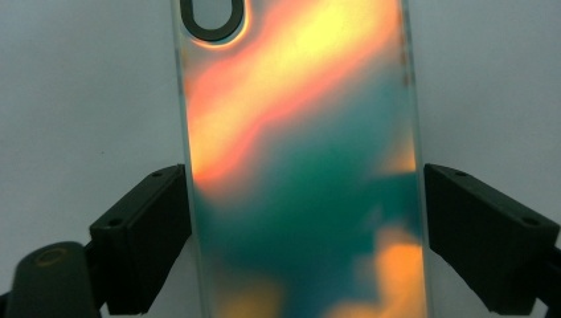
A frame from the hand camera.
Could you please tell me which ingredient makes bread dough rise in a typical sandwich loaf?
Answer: Yeast
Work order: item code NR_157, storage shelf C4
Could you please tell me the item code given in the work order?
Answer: The item code is NR_157.
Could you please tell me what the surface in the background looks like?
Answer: It is a plain, pale grey surface.
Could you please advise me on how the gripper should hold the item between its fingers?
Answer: Grip it gently by its two long side edges, without squeezing hard enough to bend it.
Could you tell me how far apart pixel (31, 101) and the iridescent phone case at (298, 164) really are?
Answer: A straight line from pixel (31, 101) to the iridescent phone case at (298, 164) would be 10.0 cm long.
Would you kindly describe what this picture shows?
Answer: A phone case with a colourful orange, yellow and teal pattern lies between two black gripper fingers on a plain background.
